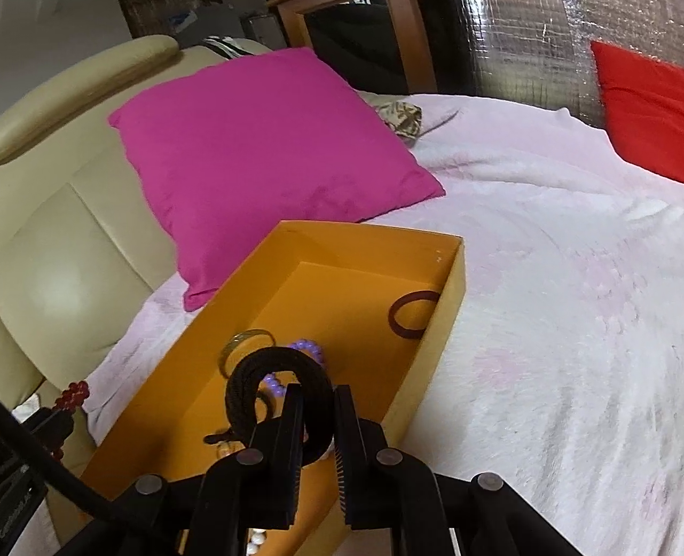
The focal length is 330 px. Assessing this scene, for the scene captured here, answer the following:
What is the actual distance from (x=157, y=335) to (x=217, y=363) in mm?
136

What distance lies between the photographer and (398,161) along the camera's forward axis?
0.445 meters

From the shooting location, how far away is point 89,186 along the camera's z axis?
0.387 meters

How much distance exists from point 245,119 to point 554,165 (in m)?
0.476

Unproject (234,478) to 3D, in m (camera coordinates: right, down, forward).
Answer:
(-0.024, 0.046, 0.063)

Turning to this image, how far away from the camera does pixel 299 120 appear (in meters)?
0.403

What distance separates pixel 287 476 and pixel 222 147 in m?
0.390

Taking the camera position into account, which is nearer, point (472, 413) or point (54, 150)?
point (472, 413)

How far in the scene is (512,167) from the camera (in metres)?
0.469

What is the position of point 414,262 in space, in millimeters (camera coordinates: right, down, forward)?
(67, -15, 300)

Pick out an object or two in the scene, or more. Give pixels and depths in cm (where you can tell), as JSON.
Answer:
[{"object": "red cushion", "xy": [661, 113]}, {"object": "black braided band", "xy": [256, 375]}, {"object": "orange box", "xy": [442, 316], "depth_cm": 22.8}, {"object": "pale pink blanket", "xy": [576, 305], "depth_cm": 25.4}]

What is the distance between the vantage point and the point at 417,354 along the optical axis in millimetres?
191

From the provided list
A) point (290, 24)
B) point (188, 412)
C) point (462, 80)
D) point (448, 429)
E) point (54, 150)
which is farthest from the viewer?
point (462, 80)

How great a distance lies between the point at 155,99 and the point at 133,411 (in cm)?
42.4

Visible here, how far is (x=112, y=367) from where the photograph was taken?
34.6 cm

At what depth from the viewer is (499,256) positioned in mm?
330

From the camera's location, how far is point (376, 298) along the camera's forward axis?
314 mm

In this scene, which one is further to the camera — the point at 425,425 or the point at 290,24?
the point at 290,24
